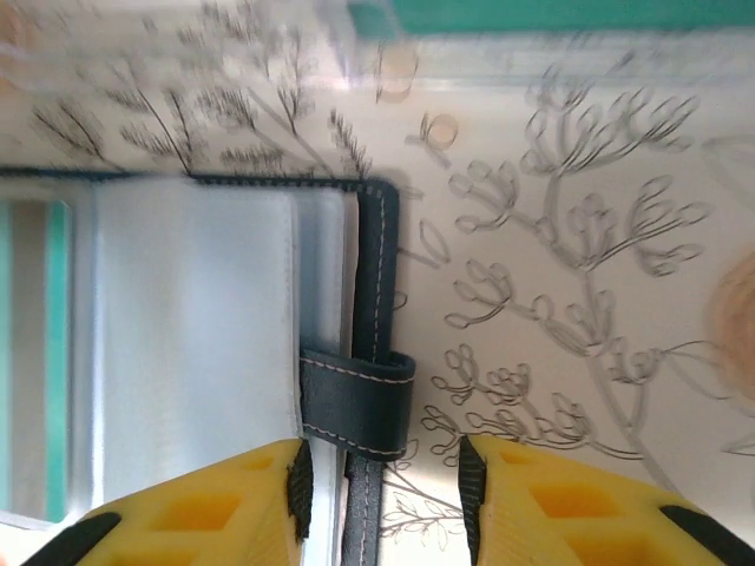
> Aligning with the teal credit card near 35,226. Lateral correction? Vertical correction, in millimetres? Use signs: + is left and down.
[+92, -34]
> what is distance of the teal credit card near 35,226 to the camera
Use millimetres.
120
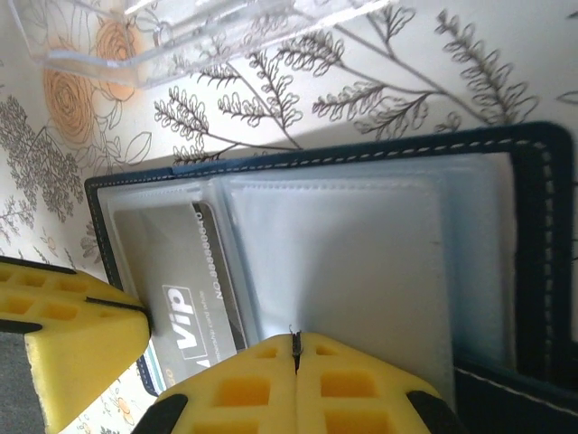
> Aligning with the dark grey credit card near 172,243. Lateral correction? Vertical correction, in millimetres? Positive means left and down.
[+39, -17]
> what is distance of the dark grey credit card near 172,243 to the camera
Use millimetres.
111
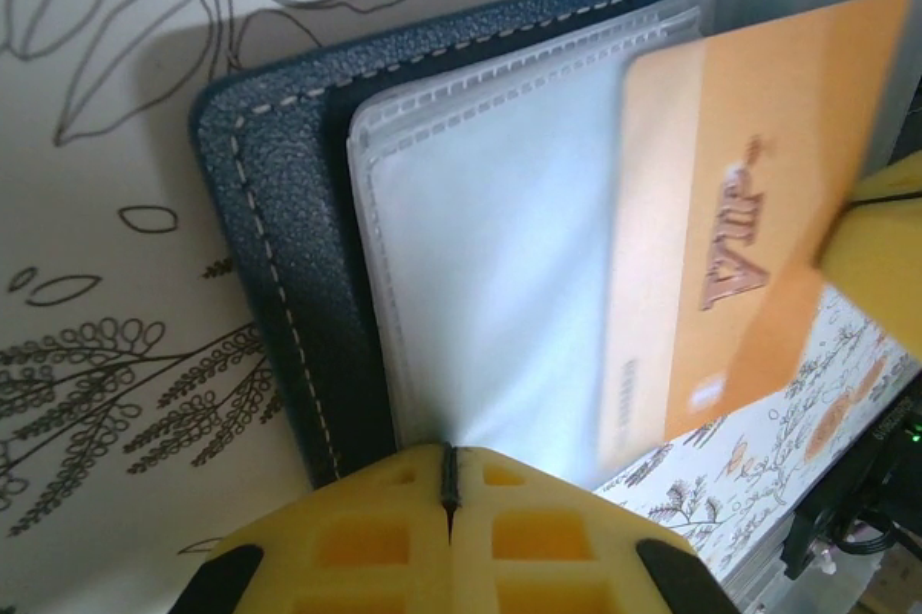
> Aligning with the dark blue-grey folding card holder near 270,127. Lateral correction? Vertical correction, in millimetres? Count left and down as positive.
[+18, -58]
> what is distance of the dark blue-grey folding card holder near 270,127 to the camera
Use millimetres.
59
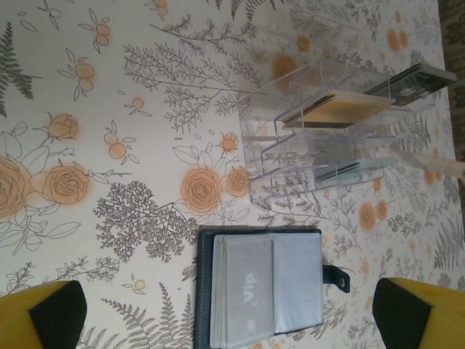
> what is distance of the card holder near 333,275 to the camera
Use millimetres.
330
